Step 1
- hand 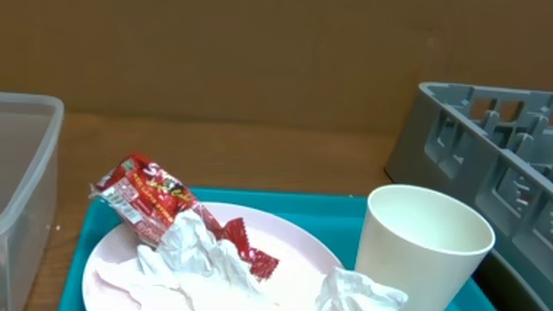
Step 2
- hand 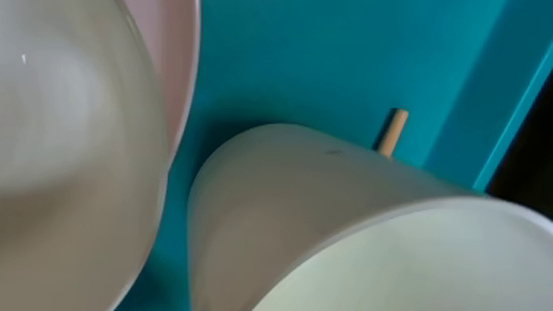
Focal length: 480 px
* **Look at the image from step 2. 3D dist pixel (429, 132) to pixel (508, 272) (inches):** 3
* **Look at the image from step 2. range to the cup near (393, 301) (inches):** 5
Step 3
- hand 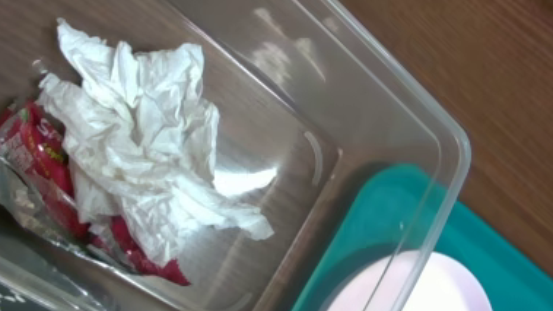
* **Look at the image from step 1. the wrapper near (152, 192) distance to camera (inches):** 13
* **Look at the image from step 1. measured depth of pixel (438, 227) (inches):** 13
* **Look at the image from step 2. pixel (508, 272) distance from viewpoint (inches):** 4
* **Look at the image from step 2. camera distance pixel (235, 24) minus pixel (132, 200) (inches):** 1
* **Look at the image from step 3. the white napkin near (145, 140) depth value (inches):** 10
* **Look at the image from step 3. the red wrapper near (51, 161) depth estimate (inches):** 9
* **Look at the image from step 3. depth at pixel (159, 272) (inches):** 10
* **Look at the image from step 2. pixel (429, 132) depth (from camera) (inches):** 7
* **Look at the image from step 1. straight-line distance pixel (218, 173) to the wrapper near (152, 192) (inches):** 6
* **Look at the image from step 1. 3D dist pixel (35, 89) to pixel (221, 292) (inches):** 16
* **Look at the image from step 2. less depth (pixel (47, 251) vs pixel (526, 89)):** pixel (47, 251)
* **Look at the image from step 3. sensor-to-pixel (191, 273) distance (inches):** 12
